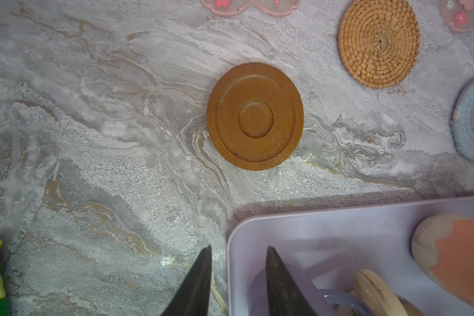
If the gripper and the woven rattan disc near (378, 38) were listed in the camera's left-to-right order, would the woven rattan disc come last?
yes
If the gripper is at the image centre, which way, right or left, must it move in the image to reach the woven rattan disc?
right
